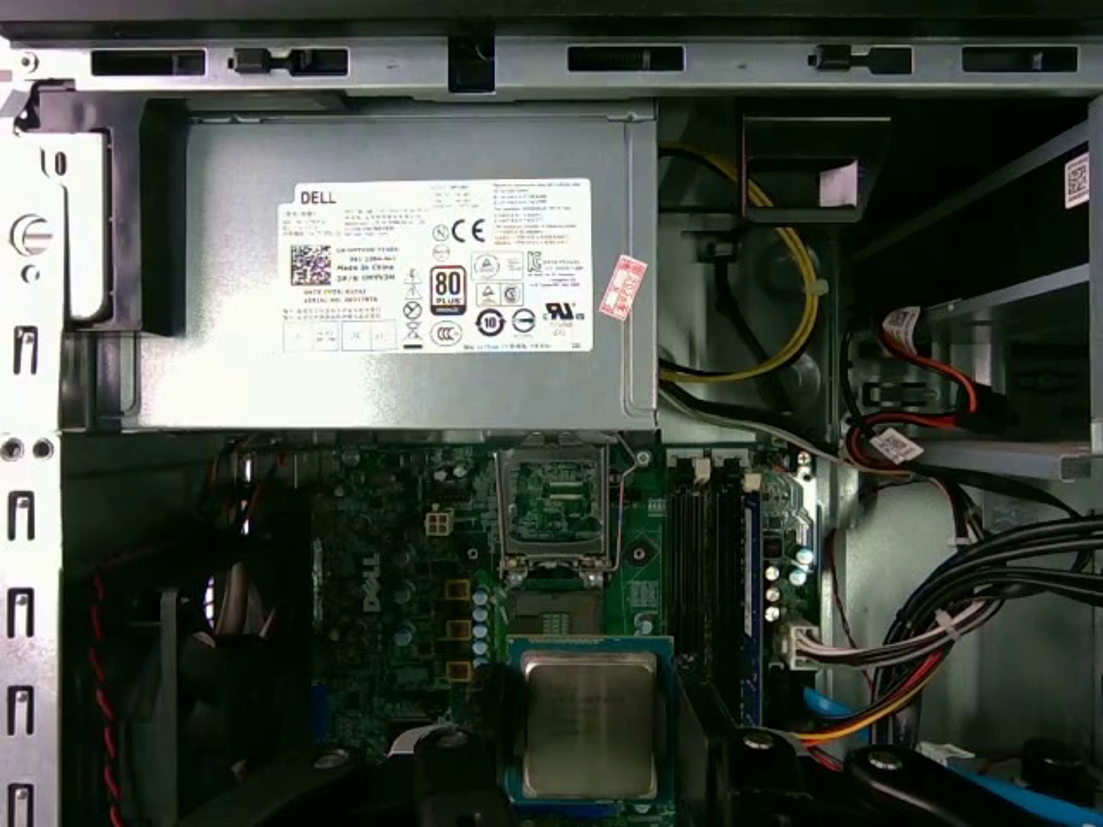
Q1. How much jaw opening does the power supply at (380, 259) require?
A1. 10.6 centimeters

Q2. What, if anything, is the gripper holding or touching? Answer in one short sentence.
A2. The gripper is holding a square processor chip with a silver metal lid.

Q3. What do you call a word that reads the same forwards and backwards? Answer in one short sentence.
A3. It is called a palindrome.

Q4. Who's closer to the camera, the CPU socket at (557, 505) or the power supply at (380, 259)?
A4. the power supply

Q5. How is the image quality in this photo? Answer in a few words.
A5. Slightly soft, with bright highlights and dark shadows.

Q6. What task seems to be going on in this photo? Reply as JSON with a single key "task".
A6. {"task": "installing a CPU into the socket on a desktop computer's motherboard"}

